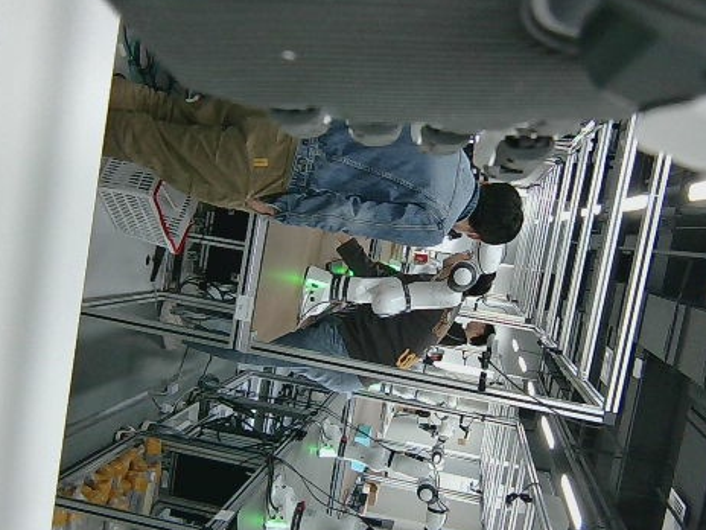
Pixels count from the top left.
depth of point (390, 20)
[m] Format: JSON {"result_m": 0.092}
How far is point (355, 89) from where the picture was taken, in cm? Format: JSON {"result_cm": 10.8}
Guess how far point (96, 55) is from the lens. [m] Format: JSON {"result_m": 1.065}
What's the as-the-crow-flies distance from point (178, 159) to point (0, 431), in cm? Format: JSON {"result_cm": 101.8}
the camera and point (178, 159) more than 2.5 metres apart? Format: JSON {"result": false}
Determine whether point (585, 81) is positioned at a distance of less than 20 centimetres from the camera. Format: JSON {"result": true}
